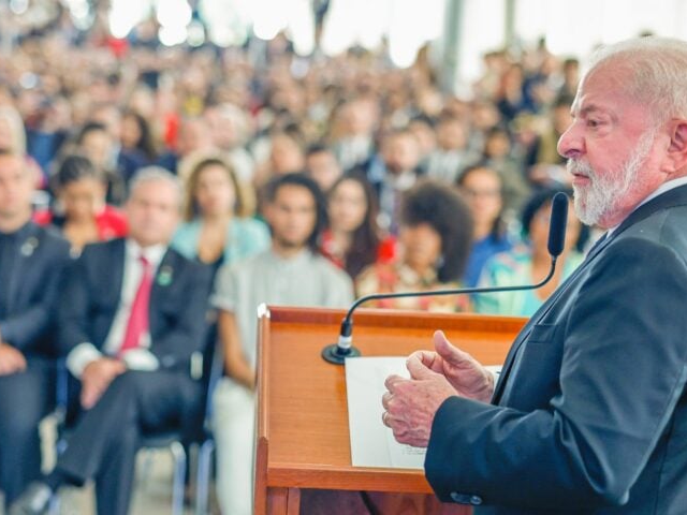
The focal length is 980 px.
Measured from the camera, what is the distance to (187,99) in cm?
955

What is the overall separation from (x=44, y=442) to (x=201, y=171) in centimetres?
126

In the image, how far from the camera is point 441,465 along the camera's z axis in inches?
47.6

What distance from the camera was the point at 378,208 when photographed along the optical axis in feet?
13.6

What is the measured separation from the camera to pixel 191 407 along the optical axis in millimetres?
2988

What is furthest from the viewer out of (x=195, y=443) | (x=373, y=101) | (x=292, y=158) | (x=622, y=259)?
(x=373, y=101)

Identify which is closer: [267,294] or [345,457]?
[345,457]

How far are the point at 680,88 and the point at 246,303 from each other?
2.21 m

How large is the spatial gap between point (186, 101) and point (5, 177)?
6263mm

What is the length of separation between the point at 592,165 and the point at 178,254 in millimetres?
2240

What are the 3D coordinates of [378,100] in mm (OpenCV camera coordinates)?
(342, -1545, 9654)

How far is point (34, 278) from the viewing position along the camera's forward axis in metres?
3.29

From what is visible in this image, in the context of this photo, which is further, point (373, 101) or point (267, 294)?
point (373, 101)

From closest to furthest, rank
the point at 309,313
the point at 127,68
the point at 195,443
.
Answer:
1. the point at 309,313
2. the point at 195,443
3. the point at 127,68

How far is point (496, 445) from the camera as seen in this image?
1161 mm

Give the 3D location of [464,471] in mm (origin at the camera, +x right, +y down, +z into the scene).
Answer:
(145, 258, 1187)

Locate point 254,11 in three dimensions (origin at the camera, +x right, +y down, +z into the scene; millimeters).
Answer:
(-1740, -4839, 19241)

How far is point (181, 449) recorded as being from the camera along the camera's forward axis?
3.08 m

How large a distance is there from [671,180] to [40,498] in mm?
2113

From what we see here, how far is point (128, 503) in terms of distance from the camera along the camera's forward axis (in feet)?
9.33

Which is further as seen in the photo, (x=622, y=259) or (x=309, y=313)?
(x=309, y=313)

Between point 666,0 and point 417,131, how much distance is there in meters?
3.75

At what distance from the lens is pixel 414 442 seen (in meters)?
1.29
